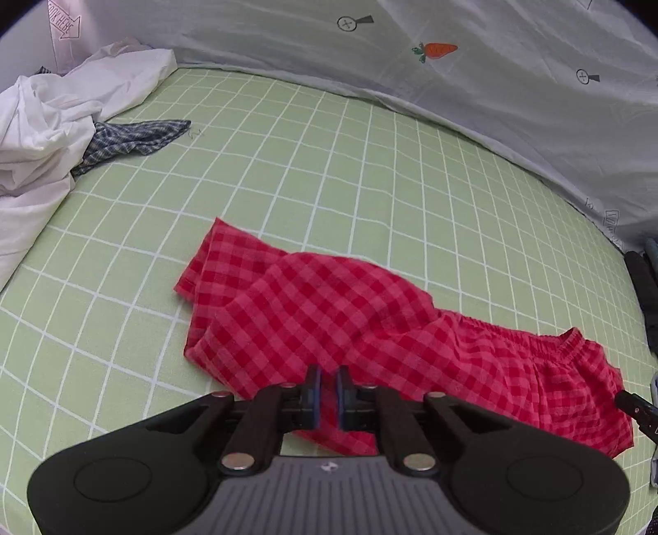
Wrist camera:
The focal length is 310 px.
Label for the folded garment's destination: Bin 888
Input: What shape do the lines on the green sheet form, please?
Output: Four-sided grid cells
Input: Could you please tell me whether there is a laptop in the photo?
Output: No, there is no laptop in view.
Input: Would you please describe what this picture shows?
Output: A black gripper is positioned over a crumpled red checked garment on a green sheet with white grid lines, with white fabric and a dark checked cloth at the upper left.
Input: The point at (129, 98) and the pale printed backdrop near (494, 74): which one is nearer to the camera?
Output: the point at (129, 98)
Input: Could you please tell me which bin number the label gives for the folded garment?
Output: The label gives bin 888.
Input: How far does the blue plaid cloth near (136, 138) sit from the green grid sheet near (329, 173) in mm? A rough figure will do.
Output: about 222 mm
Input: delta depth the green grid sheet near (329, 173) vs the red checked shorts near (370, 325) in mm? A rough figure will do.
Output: about 120 mm
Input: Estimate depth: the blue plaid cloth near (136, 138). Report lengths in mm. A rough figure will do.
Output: about 253 mm
